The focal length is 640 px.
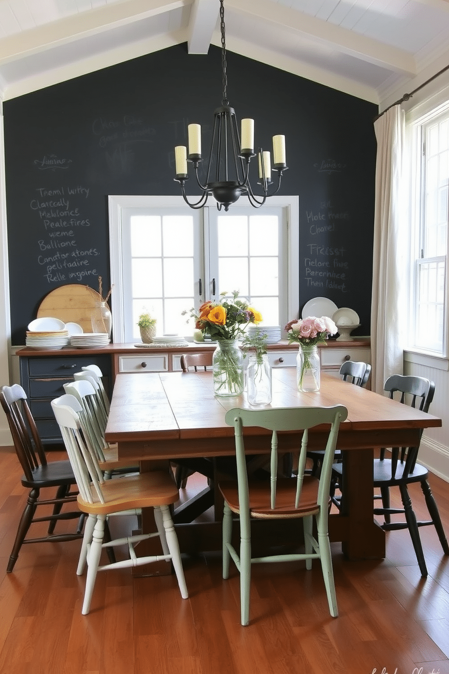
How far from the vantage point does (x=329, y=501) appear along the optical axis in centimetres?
266

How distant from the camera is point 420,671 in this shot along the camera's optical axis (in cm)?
211

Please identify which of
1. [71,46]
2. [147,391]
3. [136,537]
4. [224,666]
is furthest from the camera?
[71,46]

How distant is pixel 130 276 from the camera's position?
569 cm

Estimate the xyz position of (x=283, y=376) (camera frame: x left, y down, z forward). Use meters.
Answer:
(-0.37, 0.25, 4.07)

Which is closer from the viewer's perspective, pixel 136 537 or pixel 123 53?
pixel 136 537

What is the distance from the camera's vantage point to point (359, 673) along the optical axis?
2.10 m

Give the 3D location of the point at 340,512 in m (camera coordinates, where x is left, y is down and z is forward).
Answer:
(-0.55, 0.83, 3.03)

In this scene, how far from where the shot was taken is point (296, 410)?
7.66ft

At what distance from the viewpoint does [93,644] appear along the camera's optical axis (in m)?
2.31

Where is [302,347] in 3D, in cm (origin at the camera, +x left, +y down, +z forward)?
(-40, 5, 327)

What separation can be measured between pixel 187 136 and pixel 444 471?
349 centimetres

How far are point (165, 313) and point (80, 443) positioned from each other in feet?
10.7

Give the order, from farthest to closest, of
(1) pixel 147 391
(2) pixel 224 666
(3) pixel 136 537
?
1. (1) pixel 147 391
2. (3) pixel 136 537
3. (2) pixel 224 666

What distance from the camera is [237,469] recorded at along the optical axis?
246cm

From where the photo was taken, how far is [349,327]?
5.61 m

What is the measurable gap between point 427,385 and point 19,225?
3.84m

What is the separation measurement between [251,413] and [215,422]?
0.36 m

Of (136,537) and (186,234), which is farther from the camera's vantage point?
(186,234)

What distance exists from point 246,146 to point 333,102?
3.06 metres

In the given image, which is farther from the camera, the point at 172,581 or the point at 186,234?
the point at 186,234

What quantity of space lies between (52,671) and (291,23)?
15.0ft

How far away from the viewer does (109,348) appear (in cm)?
523
